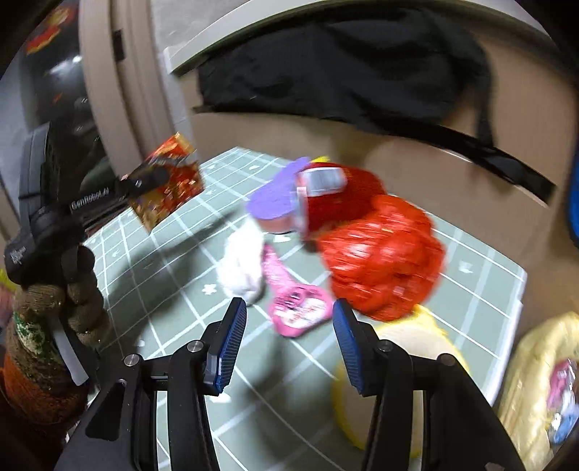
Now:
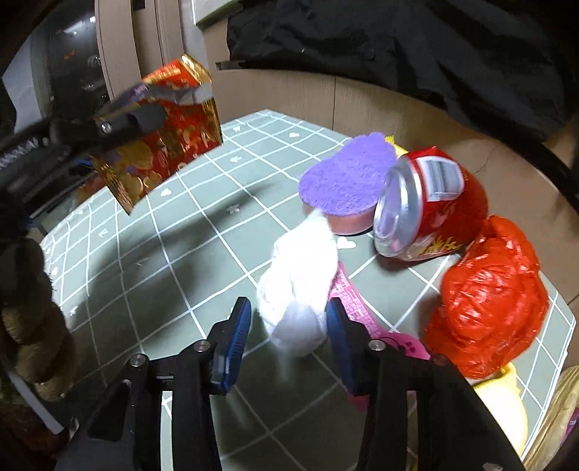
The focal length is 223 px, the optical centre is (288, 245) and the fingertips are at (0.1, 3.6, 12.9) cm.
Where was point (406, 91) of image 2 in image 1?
[327, 117]
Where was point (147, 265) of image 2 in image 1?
[152, 268]
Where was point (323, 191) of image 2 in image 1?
[262, 205]
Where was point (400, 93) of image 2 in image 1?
[325, 119]
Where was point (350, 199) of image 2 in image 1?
[278, 207]
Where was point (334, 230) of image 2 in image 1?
[267, 230]
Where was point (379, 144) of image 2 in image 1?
[305, 165]
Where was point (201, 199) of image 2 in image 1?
[187, 223]
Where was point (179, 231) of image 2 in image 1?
[173, 245]
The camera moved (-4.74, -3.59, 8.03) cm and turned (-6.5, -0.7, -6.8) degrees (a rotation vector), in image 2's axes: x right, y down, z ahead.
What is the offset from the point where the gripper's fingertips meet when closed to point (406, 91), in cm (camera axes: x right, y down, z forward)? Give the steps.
Match in image 1: (327, 117)
Lens distortion: too large to triangulate
Depth ≈ 18.0 cm
Right of the camera ≈ 13.3 cm
Down from the camera ≈ -17.3 cm
Offset = (right, down, depth) - fingertips = (13.3, -17.3, 18.0) - (0.1, 3.6, 12.9) = (13.2, -20.9, 5.1) cm
Is that point where the fingertips would close? no
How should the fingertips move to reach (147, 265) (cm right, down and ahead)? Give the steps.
Match in image 1: (152, 268)
Lens distortion: significant, but it mostly cancels in the depth
Corrected for the turn = (152, 268) rotated by (6.5, 0.7, 6.8) degrees = (156, 227)
Parallax in y = 227 - 265 = -38 px
Pixels from centre = 227 - 245 = -18 px
Depth = (focal length * move down - pixels from centre * move ahead) / parallax = (223 * (-3.59) - (-18) * 8.03) / (-38) = (-800.57 - (-144.54)) / (-38) = -656.03 / (-38) = 17.3 cm
Right of the camera ≈ -12.9 cm
Down from the camera ≈ 1.8 cm
Offset = (right, down, depth) - fingertips = (-12.9, 1.8, 17.3) - (0.1, 3.6, 12.9) = (-13.0, -1.8, 4.4) cm
Is that point where the fingertips would close? no
